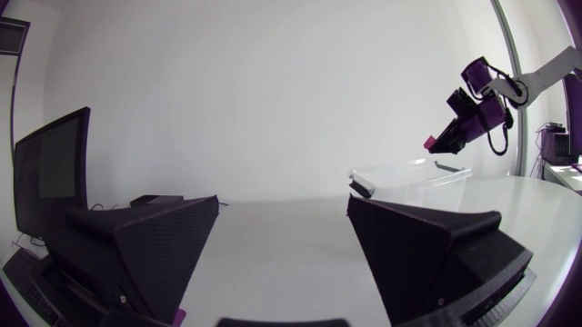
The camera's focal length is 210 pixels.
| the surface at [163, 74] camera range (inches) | 31.4 |
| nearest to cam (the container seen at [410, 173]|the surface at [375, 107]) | container seen at [410, 173] |
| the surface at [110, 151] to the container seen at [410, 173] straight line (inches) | 54.7 |
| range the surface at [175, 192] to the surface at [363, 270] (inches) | 33.0 |
